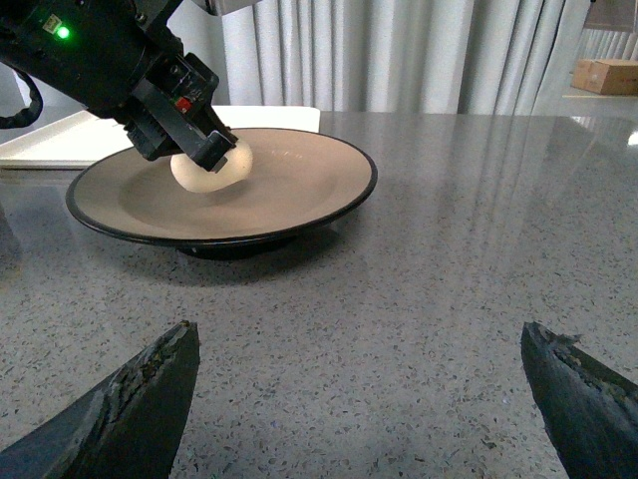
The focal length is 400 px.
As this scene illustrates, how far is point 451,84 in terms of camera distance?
668 millimetres

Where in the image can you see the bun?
(224, 169)

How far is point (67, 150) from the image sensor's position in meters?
0.496

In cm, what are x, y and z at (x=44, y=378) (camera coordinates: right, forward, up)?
(-13.5, 19.2, -6.6)

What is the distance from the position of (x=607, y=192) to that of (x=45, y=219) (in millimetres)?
530

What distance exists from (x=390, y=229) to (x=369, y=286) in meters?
0.083

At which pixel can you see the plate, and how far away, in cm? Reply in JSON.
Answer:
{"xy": [298, 190], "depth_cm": 34.1}

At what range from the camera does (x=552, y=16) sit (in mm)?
605

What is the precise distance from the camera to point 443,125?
610 mm

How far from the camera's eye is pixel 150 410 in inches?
3.00

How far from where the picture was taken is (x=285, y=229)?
0.762 feet

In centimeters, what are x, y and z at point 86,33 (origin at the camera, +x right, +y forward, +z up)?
(-11.5, 19.4, 10.4)

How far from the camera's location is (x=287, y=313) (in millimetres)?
234

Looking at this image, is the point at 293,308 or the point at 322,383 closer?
the point at 322,383

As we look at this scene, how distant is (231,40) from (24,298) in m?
0.547

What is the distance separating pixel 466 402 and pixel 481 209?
222 millimetres

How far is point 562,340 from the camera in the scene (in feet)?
0.296

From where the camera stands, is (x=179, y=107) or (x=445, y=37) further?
(x=445, y=37)

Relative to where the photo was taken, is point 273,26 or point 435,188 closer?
point 435,188
